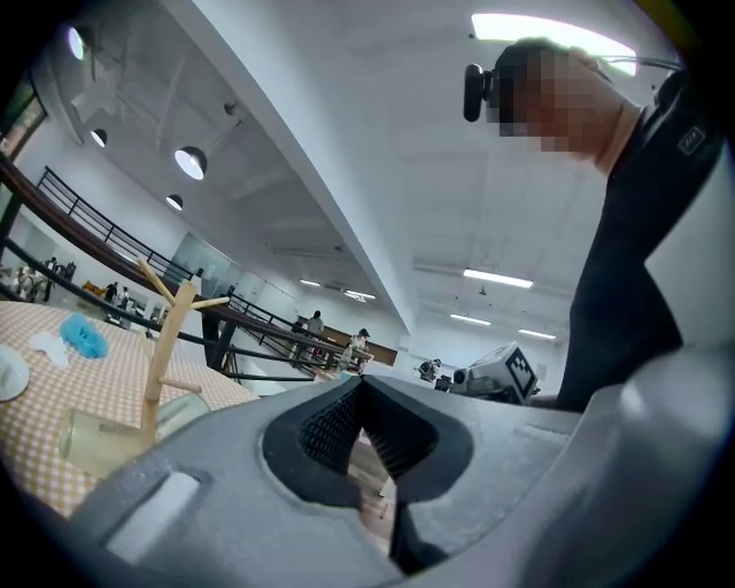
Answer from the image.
**Question:** How far is the surface at 358,241 from me, looking through this camera?
**Answer:** 1.91 m

**Question:** distance camera the surface at 511,316
**Answer:** 4.71 m

**Question:** For this image, determine the depth of the surface at 438,291.
**Answer:** 5.05 m

**Question:** How far is the surface at 332,231 from me, looking through this camera?
**Answer:** 4.42 m

**Question:** Let me know whether the surface at 423,161 is farther from the camera than 5 m. Reply YES or NO.
**Answer:** NO

